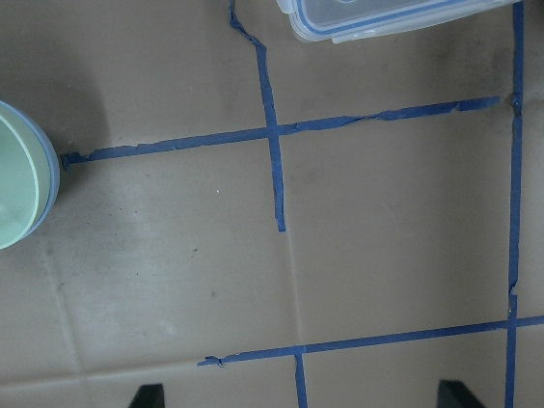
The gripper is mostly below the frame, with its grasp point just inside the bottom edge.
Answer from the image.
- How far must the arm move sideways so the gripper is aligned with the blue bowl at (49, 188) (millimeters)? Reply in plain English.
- Relative to the jaws, the side-to-side position of the blue bowl at (49, 188) is 200 mm left.
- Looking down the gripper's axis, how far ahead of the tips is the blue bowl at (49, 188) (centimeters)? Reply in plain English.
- For the fingertips to be even with the blue bowl at (49, 188), the arm must advance 23.3 cm.
